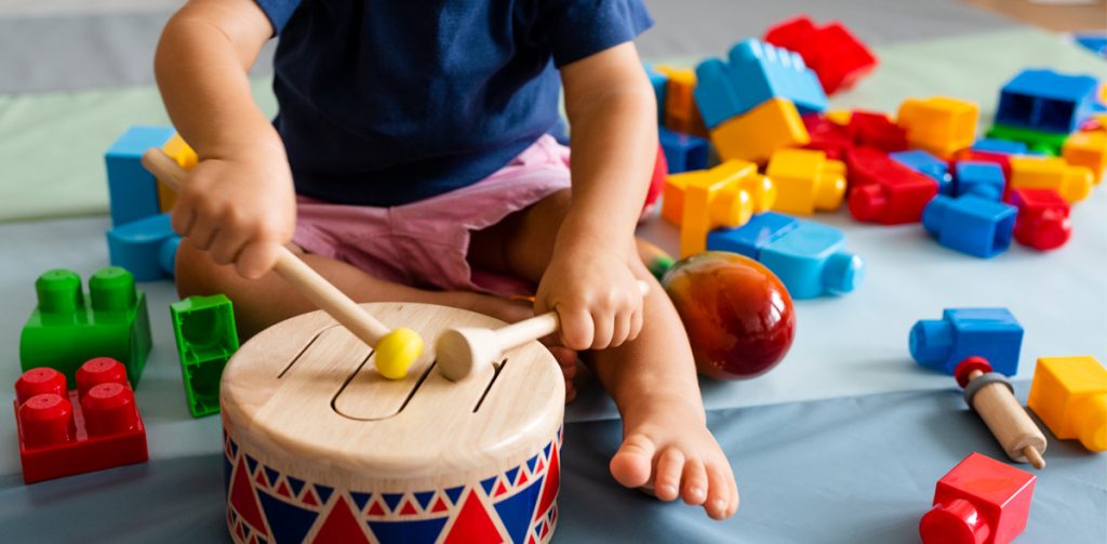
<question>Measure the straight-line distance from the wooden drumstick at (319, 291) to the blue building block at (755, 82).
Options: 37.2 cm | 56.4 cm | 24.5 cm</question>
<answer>56.4 cm</answer>
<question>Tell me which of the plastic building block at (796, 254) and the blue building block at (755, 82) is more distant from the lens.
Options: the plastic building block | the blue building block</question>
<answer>the blue building block</answer>
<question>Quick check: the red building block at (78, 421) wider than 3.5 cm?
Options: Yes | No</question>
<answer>Yes</answer>
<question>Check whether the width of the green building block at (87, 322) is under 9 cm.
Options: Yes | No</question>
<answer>Yes</answer>
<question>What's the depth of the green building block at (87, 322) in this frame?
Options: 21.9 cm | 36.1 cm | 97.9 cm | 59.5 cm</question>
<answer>97.9 cm</answer>
